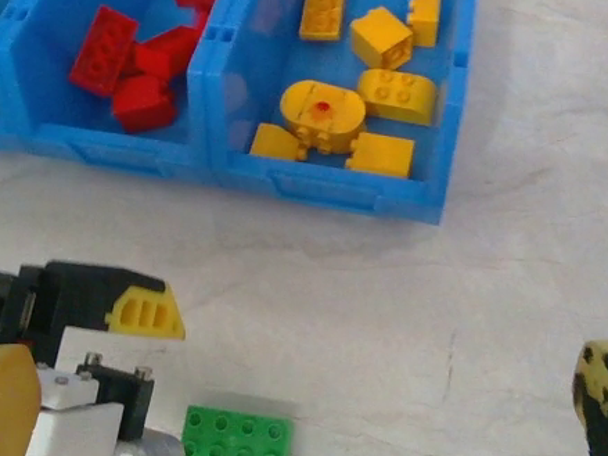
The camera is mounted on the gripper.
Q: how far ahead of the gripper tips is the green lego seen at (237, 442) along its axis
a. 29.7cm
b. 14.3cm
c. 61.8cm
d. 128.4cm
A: b.
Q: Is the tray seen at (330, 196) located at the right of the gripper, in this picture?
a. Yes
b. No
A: a.
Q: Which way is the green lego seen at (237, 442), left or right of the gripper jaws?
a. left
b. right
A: a.
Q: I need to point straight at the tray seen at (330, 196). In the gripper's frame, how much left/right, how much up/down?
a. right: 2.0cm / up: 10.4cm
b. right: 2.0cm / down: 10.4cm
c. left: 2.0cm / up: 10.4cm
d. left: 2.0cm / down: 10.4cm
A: b.
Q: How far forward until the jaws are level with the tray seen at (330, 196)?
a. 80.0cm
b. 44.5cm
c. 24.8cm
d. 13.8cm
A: c.
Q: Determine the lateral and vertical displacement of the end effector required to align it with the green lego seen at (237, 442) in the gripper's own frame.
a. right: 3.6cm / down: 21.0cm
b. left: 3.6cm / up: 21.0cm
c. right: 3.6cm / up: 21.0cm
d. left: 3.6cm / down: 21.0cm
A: d.
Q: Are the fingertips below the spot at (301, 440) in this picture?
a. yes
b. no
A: b.
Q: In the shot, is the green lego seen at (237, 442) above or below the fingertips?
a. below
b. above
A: a.
